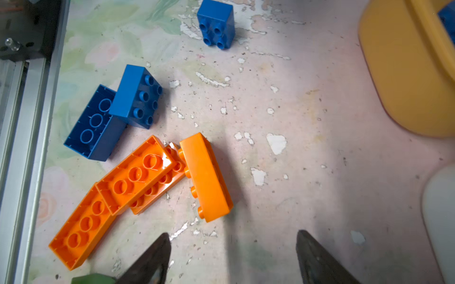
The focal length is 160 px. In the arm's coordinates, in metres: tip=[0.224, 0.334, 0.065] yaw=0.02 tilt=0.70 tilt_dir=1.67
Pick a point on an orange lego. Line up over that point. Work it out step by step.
Orange lego: at (209, 189)
Where the gripper would land: (233, 221)
Gap right in the picture ≈ -0.017 m
Gap up in the picture ≈ 0.026 m
Picture right, in the arm's axes = (cos(yaw), sin(yaw)) = (cos(0.02), sin(0.02)) = (1.000, 0.020)
Picture up, in the arm's axes = (-sin(yaw), cos(yaw)) = (-0.020, 1.000)
Move = gap right × picture right + gap up × picture up = -0.017 × (1.000, 0.020) + 0.026 × (-0.020, 1.000) = (-0.018, 0.026) m
Target = tip + move = (0.224, 0.334) + (-0.018, 0.026) = (0.206, 0.360) m
Length of the move = √((-0.018)² + 0.026²) = 0.032 m
Lined up to begin with (within 0.02 m)? 0.032 ≥ 0.02, so no
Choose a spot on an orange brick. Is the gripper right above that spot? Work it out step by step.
Orange brick: at (150, 162)
Where the gripper would land: (233, 221)
Gap right in the picture ≈ -0.075 m
Gap up in the picture ≈ 0.049 m
Picture right, in the arm's axes = (cos(yaw), sin(yaw)) = (cos(0.02), sin(0.02)) = (1.000, 0.020)
Picture up, in the arm's axes = (-sin(yaw), cos(yaw)) = (-0.020, 1.000)
Move = gap right × picture right + gap up × picture up = -0.075 × (1.000, 0.020) + 0.049 × (-0.020, 1.000) = (-0.076, 0.048) m
Target = tip + move = (0.224, 0.334) + (-0.076, 0.048) = (0.148, 0.382) m
Length of the move = √((-0.076)² + 0.048²) = 0.090 m
Lined up (within 0.02 m)? 0.090 ≥ 0.02, so no
